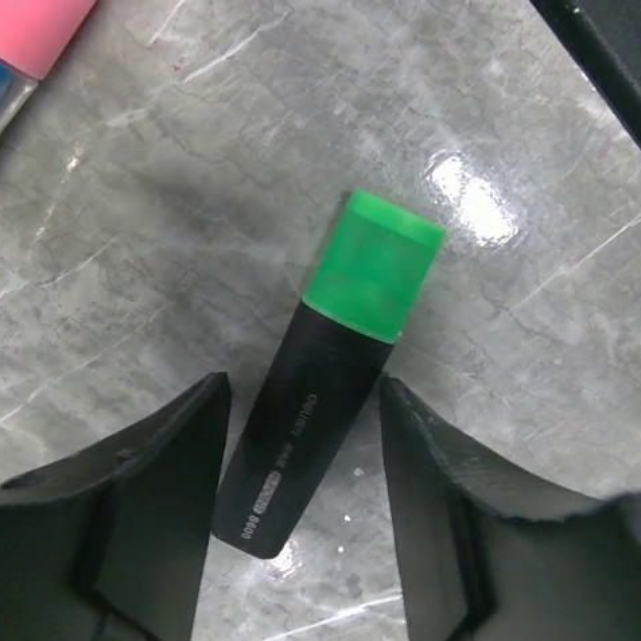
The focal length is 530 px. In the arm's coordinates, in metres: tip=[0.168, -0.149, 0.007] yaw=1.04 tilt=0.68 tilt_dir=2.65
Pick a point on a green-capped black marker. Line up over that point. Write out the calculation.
Green-capped black marker: pixel (323, 404)
Going straight down, the gripper lands at: (304, 389)
Error right in the picture ≈ 0.005 m
Error up in the picture ≈ 0.001 m
Picture right, in the arm's axes = (cos(yaw), sin(yaw)) = (cos(1.04), sin(1.04)) = (0.506, 0.862)
Picture up, in the arm's axes = (-sin(yaw), cos(yaw)) = (-0.862, 0.506)
Move = error right × picture right + error up × picture up = 0.005 × (0.506, 0.862) + 0.001 × (-0.862, 0.506) = (0.002, 0.005) m
Target = tip + move = (0.168, -0.149) + (0.002, 0.005) = (0.170, -0.144) m
Length of the move = √(0.002² + 0.005²) = 0.005 m
Lined up already (within 0.02 m)? 0.005 < 0.02, so yes
